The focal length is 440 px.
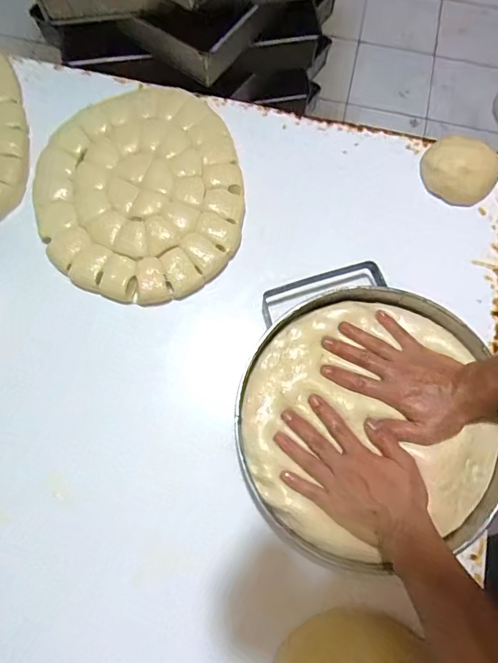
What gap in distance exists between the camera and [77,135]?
631 mm

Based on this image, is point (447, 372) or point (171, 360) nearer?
point (447, 372)

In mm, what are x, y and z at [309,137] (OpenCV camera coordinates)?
(92, -295, 670)

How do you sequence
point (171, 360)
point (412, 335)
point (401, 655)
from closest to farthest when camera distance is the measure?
point (401, 655), point (412, 335), point (171, 360)

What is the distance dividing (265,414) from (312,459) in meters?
0.075

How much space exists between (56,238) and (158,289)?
156mm

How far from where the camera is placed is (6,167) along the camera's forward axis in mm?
611

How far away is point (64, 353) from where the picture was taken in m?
0.626

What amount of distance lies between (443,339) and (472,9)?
184.5 cm

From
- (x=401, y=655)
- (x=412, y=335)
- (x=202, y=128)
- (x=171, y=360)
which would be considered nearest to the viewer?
(x=401, y=655)

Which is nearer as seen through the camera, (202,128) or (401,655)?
(401,655)

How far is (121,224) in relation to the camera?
1.950 feet

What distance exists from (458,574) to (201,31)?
31.10 inches

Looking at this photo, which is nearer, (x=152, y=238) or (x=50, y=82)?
(x=152, y=238)

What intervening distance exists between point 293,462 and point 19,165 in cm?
54.8

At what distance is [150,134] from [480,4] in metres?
1.824

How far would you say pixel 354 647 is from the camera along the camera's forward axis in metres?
0.453

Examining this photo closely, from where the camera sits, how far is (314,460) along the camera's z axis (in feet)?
1.691

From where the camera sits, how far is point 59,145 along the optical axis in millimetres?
629

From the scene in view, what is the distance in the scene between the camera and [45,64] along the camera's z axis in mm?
672

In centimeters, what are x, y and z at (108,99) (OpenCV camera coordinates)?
(-20.8, -34.4, 65.3)

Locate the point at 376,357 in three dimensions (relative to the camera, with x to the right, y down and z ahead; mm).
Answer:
(157, 32, 547)

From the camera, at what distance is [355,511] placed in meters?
0.495
